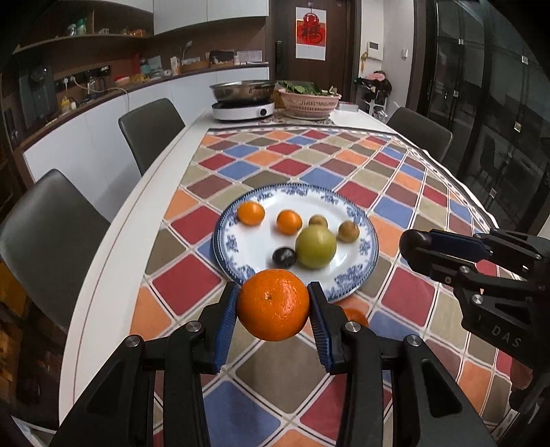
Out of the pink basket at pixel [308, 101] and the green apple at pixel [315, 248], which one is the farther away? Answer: The pink basket is more distant.
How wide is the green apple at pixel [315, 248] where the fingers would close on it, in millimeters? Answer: roughly 47 millimeters
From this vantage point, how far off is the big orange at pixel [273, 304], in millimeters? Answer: 97 millimeters from the camera.
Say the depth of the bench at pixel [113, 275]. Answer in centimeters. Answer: 23.5 centimeters or so.
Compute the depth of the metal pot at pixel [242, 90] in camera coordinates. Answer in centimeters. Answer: Roughly 61.4 centimeters from the viewpoint.
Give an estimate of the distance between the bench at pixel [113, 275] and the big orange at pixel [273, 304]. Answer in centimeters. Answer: ~26.7 centimeters
